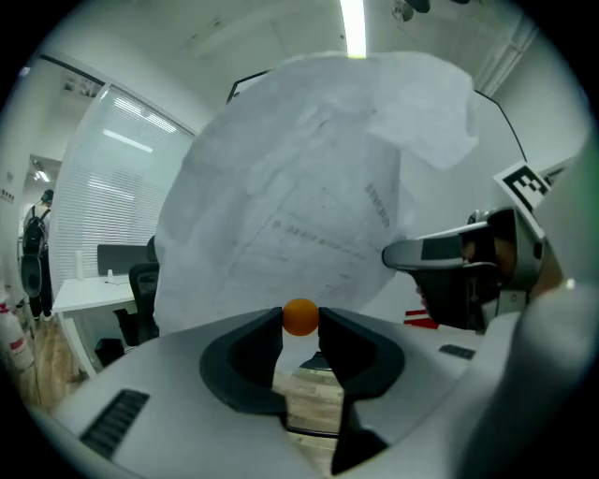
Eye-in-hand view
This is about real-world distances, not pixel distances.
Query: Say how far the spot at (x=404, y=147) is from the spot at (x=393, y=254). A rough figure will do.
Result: 275 mm
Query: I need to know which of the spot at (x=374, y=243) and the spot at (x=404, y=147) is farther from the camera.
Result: the spot at (x=404, y=147)
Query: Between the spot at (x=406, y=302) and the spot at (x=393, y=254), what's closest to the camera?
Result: the spot at (x=393, y=254)
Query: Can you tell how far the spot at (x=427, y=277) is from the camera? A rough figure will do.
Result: 111 mm
